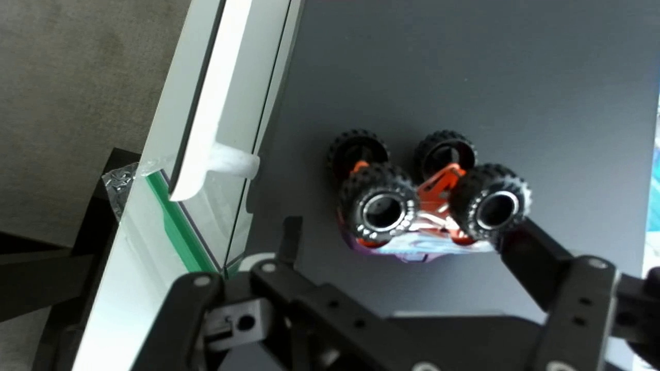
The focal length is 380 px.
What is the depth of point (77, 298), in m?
0.93
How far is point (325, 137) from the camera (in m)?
0.17
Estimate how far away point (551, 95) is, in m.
0.19
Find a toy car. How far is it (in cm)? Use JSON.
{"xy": [439, 218], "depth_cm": 14.2}
